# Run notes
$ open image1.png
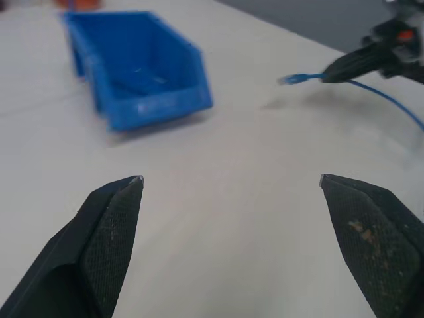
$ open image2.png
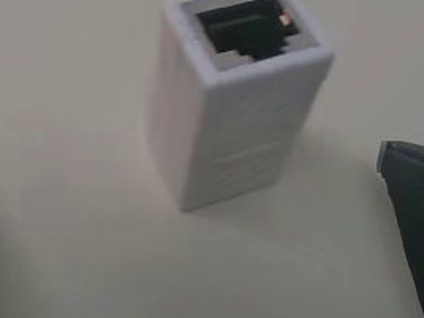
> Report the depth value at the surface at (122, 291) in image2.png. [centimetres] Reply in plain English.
It's 9.6 cm away.
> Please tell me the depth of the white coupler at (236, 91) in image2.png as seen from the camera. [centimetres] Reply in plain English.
I'd estimate 8.1 cm.
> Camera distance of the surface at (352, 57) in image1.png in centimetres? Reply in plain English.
Maybe 34.8 cm.
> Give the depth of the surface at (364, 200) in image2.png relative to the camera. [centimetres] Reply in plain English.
Depth: 10.9 cm.
